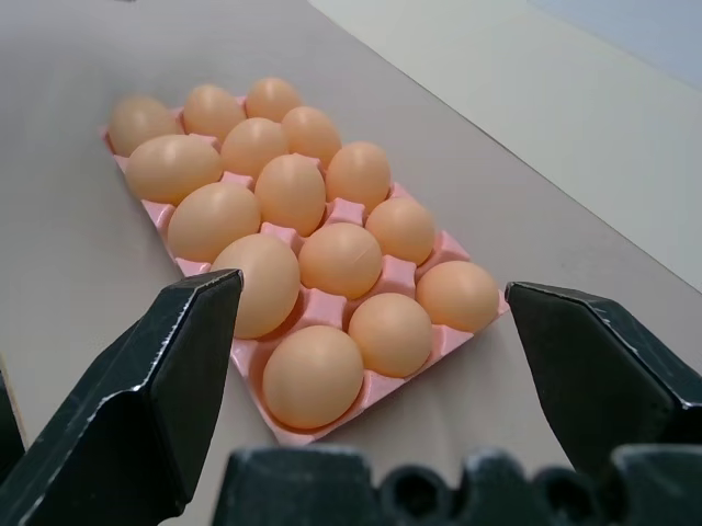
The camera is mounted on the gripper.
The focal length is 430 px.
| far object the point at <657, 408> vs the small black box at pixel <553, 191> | No small black box visible |
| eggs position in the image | <291, 192> |
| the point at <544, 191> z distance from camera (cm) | 35 |
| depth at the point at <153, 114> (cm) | 27 |
